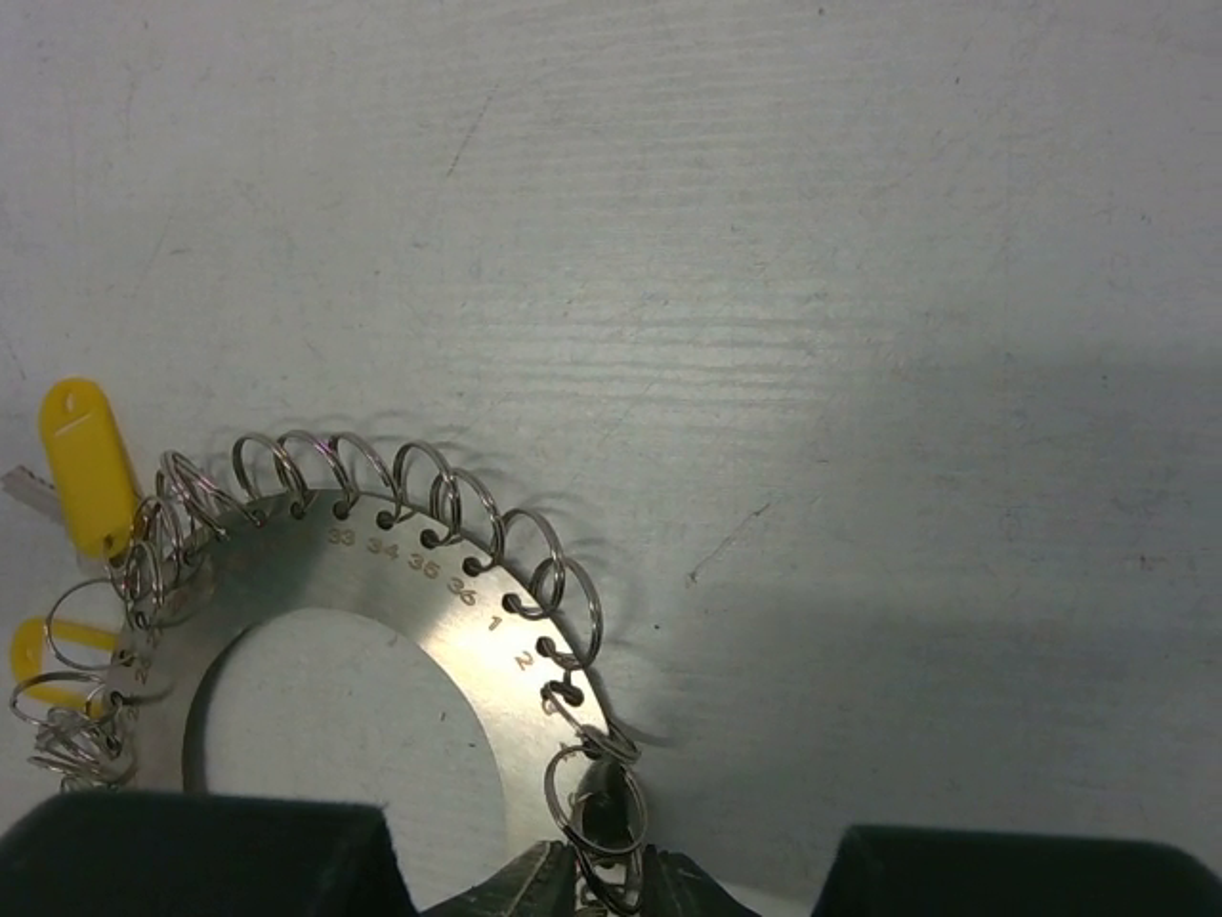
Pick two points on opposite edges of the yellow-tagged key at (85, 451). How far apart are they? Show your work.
Real size ≈ 4.6 cm
Edges: (65, 379), (115, 555)
Size in pixels = √((115 − 65)² + (555 − 379)²) = 183 px
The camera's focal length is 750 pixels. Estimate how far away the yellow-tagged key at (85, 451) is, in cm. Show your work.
Distance = focal length × real size ÷ size in pixels = 750 × 4.6 ÷ 183 = 18.9 cm
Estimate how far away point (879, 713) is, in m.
0.13
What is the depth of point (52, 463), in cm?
18.8
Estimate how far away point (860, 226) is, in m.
0.13
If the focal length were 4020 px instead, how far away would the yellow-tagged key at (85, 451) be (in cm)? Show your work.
Distance = focal length × real size ÷ size in pixels = 4020 × 4.6 ÷ 183 = 101.0 cm
